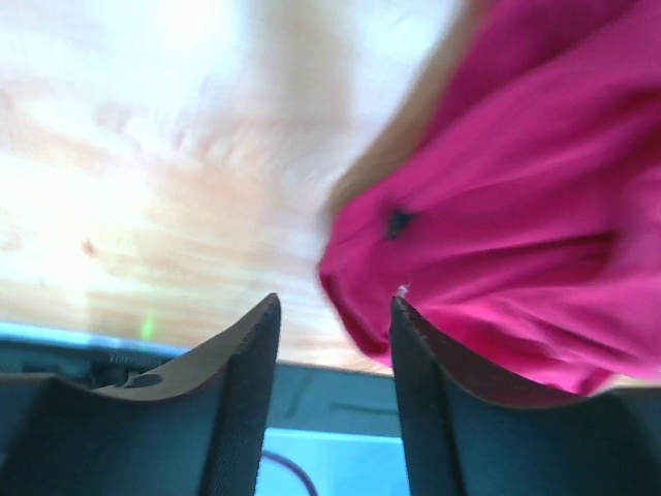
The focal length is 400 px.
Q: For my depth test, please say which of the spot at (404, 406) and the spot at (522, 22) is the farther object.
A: The spot at (522, 22).
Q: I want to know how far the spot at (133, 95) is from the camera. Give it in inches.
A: 6 inches.
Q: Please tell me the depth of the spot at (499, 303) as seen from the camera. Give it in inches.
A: 7 inches.
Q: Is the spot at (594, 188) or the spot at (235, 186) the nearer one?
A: The spot at (594, 188).
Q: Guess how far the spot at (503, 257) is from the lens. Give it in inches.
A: 7 inches.
